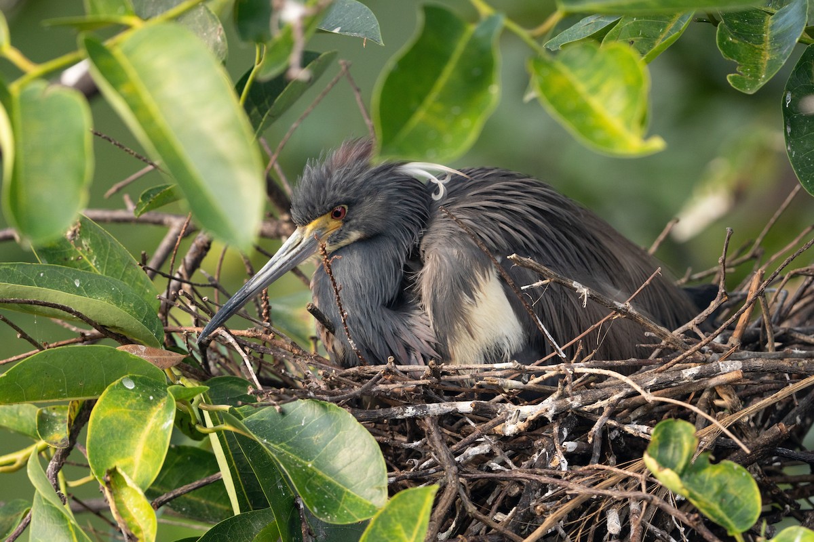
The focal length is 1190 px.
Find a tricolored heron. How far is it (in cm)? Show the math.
Pixel: (450, 271)
Opposite edges: (287, 242), (694, 307)
Apparent size = sqrt((694 - 287)**2 + (307 - 242)**2) = 412 px
True size ~ 27.6 cm
Distance = focal length * true size / apparent size = 1190 * 27.6 / 412 = 79.7 cm
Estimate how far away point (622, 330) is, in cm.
79.3
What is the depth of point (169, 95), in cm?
46.3
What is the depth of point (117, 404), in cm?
58.0
